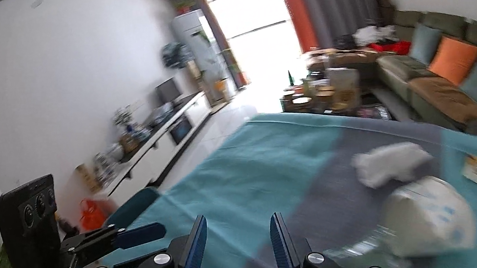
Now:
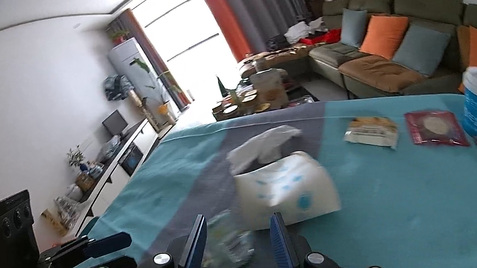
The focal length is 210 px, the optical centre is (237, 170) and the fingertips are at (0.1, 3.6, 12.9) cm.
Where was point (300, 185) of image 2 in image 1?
[455, 219]
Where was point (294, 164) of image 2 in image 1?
[442, 193]
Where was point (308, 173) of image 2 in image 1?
[460, 209]
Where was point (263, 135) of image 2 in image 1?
[401, 150]
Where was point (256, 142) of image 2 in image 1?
[394, 156]
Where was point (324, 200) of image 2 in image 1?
[469, 237]
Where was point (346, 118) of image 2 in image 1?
[460, 152]
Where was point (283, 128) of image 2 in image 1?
[415, 147]
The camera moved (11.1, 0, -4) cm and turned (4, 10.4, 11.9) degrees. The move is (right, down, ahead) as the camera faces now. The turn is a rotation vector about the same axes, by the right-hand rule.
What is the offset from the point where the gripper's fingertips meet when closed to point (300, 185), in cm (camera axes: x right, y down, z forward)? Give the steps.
Same point in image 1: (455, 219)
Lens distortion: too large to triangulate
Estimated depth ≈ 16.1 cm
Right of the camera ≈ 5.0 cm
Down from the camera ≈ 1.2 cm
From the fingertips = (right, down, depth) - fingertips = (5.0, 1.2, 16.1) - (0.1, 3.6, 12.9) = (4.9, -2.4, 3.2) cm
Between the fingers? no
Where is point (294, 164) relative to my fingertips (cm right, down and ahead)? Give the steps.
Same point in image 1: (442, 193)
Lens distortion: too large to triangulate
Estimated depth ≈ 18.8 cm
Right of the camera ≈ 5.3 cm
Down from the camera ≈ -0.5 cm
From the fingertips = (right, down, depth) - fingertips = (5.3, -0.5, 18.8) - (0.1, 3.6, 12.9) = (5.2, -4.1, 5.9) cm
Between the fingers? no
